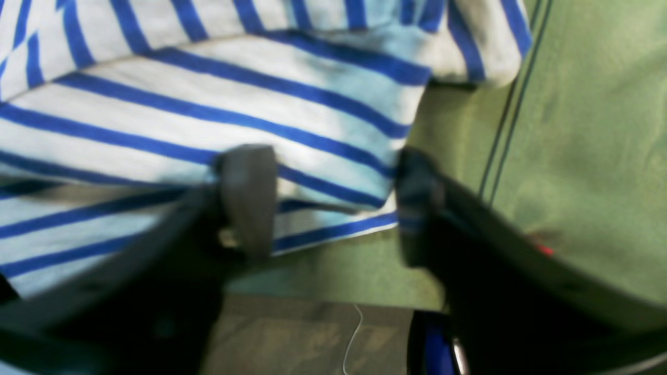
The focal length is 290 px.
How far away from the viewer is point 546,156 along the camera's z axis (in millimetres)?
147

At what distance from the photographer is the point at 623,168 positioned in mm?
154

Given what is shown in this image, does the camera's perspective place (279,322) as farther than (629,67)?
Yes

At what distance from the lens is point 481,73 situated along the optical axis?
0.374 feet

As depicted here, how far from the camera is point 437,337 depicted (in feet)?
0.724

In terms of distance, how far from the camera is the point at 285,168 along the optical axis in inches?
4.26

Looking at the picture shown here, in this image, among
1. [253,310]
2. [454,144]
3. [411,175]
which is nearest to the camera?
[411,175]

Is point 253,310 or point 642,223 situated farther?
point 253,310

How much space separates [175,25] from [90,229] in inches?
3.37

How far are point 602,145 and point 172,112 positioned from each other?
207 millimetres

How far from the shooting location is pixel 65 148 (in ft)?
0.325

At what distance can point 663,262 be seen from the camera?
0.164m

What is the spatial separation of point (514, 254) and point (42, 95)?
0.150 meters

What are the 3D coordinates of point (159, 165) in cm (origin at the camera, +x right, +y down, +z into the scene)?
(-6.5, -0.8, 10.6)

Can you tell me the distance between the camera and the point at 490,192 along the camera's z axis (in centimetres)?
14.6

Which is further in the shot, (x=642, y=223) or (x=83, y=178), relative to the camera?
(x=642, y=223)

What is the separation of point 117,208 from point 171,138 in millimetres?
37

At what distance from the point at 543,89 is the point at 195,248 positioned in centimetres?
16.8

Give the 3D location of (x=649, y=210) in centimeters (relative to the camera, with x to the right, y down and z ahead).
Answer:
(17.8, 1.3, 15.9)

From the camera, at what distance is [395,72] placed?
0.332ft

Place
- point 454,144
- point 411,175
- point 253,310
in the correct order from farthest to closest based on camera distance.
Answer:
point 253,310 → point 454,144 → point 411,175

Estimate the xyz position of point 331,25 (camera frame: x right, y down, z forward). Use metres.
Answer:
(-0.001, -0.063, 0.109)

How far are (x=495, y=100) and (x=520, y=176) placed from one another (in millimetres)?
42
